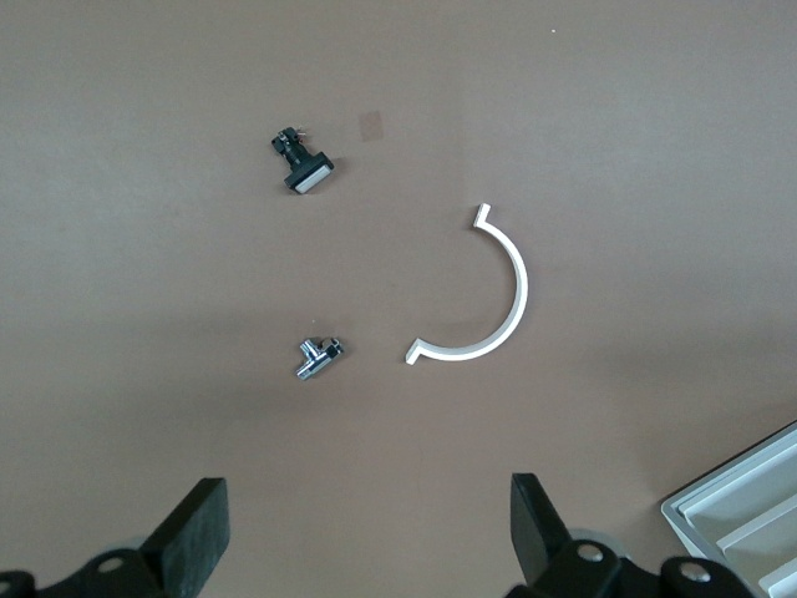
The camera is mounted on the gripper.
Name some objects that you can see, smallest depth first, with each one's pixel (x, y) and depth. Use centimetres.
1. metal tee fitting: [320, 355], 54.6 cm
2. gray plastic tray: [741, 515], 56.2 cm

